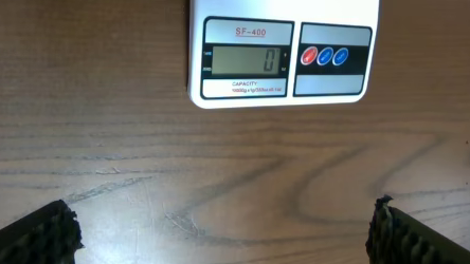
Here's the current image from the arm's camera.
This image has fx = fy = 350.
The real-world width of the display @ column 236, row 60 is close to 0.7 in.
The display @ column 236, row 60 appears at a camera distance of 9.3 in.
